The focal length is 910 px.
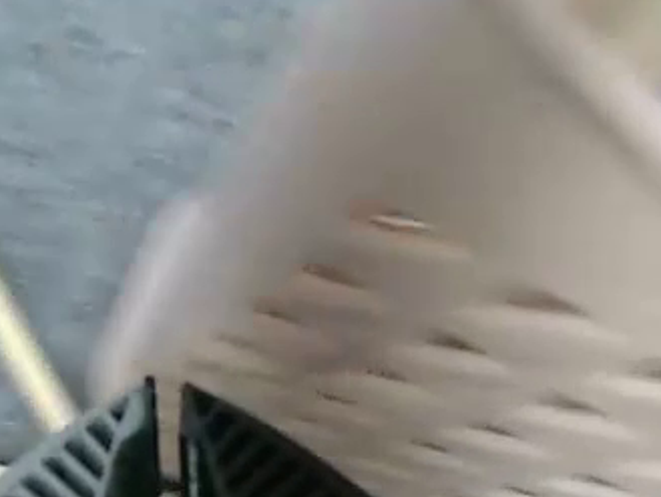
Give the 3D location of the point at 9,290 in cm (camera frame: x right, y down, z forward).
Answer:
(-7.1, 0.9, 19.4)

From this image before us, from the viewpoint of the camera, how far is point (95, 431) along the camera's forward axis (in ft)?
0.375

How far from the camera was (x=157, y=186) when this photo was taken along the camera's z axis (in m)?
0.216

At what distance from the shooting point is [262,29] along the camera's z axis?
0.244 meters

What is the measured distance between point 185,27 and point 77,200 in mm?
58

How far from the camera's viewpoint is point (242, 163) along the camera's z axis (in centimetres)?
22.6

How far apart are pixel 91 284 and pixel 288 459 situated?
4.09 inches

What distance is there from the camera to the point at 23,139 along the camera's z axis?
0.209m

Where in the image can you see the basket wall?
(513, 316)

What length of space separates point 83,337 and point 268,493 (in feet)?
0.338

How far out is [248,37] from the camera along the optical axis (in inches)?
9.49

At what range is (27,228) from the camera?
201 mm

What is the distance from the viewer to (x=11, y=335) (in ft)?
0.623

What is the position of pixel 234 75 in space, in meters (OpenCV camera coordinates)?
(-0.025, -0.044, 0.235)
